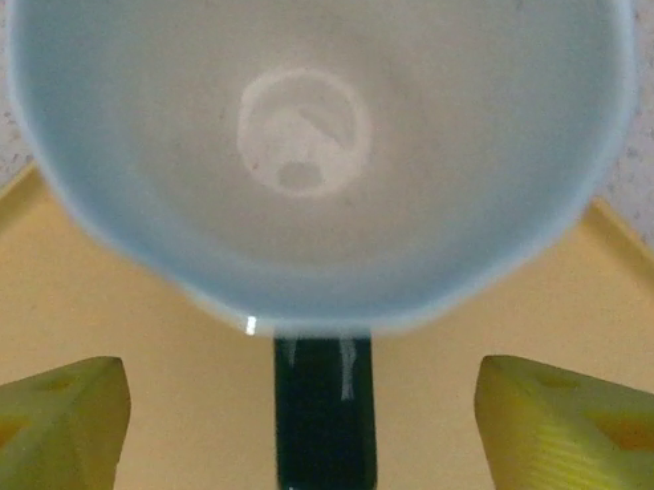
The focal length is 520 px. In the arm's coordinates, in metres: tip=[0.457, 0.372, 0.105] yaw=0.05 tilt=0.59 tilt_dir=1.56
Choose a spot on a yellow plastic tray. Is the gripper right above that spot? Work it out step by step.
Yellow plastic tray: pixel (21, 298)
Going straight down, the gripper lands at: (301, 383)
Error right in the image: about -0.090 m
Error up in the image: about 0.009 m
Image right, in the arm's axes = (cos(yaw), sin(yaw)) = (cos(0.05), sin(0.05)) = (0.999, 0.050)
Image up, in the arm's axes = (-sin(yaw), cos(yaw)) = (-0.050, 0.999)
Move = error right * image right + error up * image up = -0.090 * (0.999, 0.050) + 0.009 * (-0.050, 0.999) = (-0.090, 0.004) m
New position = tip + move = (0.457, 0.372) + (-0.090, 0.004) = (0.367, 0.376) m
Distance to move = sqrt((-0.090)^2 + 0.004^2) = 0.090 m
Lined up (within 0.02 m)? 0.090 >= 0.02, so no
